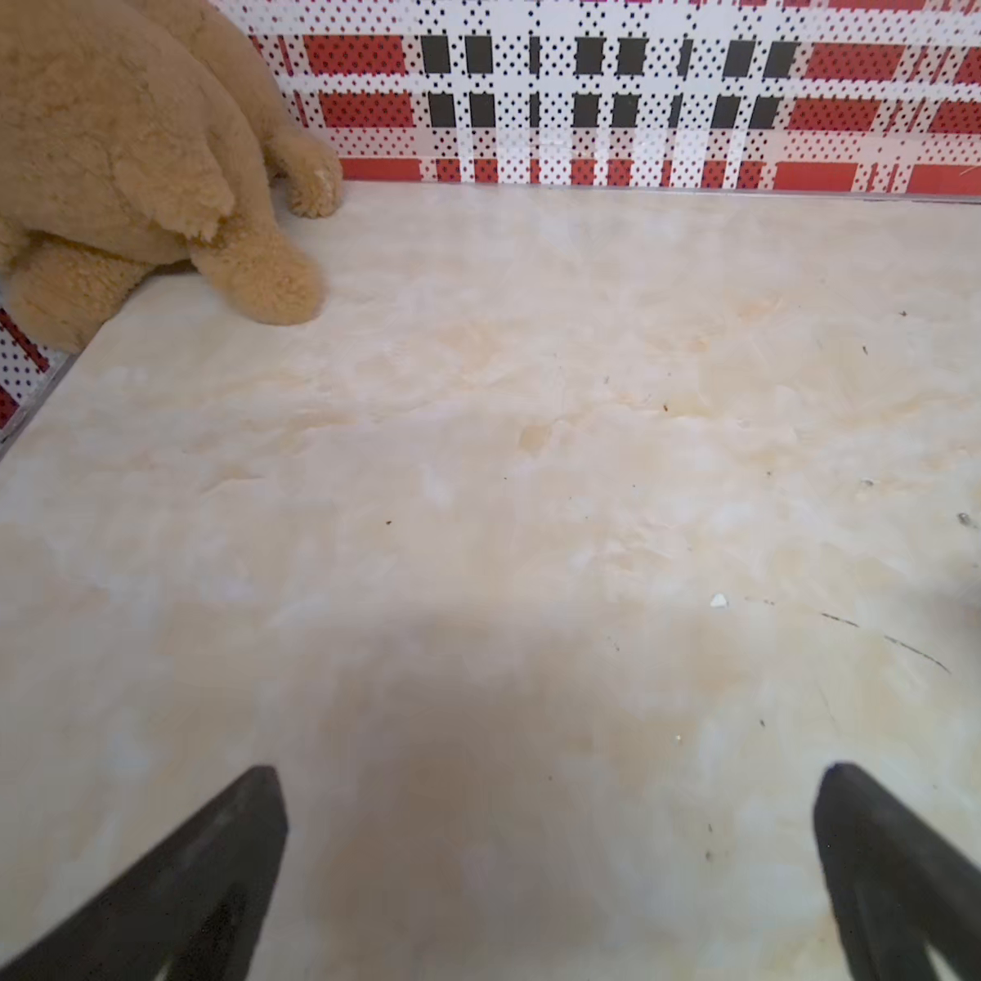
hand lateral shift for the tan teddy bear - 7.2 inches left
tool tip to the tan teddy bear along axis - 7.8 inches
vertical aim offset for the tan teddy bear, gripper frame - 4.3 inches up
